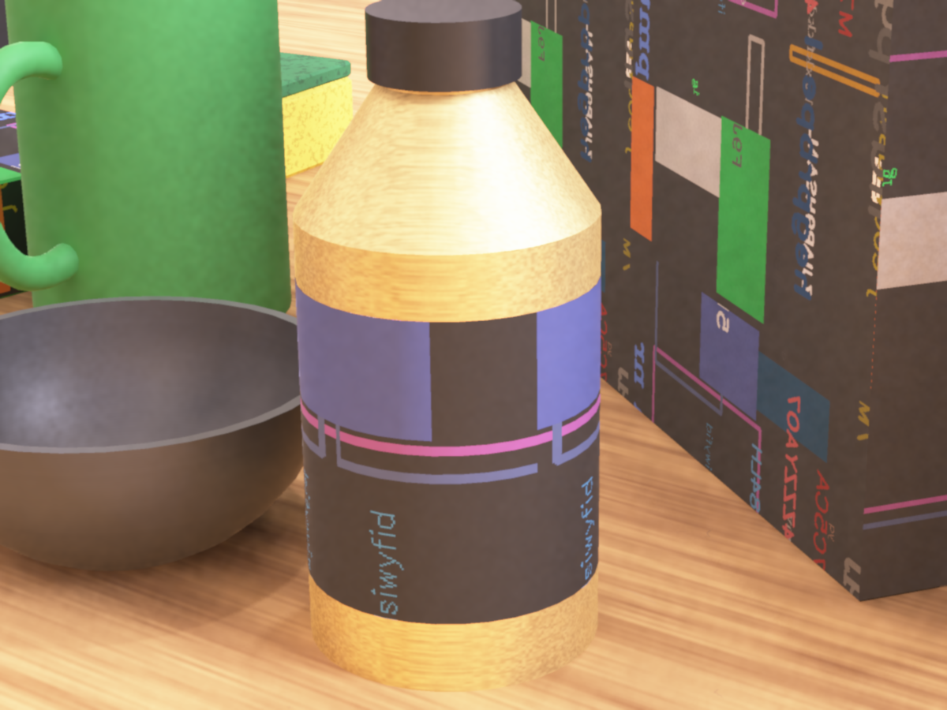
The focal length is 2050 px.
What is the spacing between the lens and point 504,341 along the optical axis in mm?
383

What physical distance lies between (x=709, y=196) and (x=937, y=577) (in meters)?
0.105

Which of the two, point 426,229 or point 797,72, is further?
point 797,72

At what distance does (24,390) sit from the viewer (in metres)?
0.502

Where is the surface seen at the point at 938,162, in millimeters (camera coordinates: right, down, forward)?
(93, -39, 410)

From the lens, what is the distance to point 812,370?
44.7 cm

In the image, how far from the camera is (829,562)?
0.450 metres

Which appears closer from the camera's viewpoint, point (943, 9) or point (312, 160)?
point (943, 9)

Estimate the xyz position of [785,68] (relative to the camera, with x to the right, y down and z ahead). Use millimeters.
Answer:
(67, -62, 441)

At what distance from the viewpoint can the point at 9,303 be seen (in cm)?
63.9

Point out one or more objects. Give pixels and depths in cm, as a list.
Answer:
- bottle [449, 367]: 38.3 cm

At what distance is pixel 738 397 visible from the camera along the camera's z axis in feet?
1.590

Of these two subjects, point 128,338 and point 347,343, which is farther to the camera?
point 128,338

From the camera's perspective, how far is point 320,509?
409mm

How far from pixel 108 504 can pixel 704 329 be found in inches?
6.10

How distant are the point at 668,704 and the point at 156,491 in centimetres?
11.5

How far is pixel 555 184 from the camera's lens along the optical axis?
0.388 m

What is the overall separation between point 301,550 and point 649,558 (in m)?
0.079
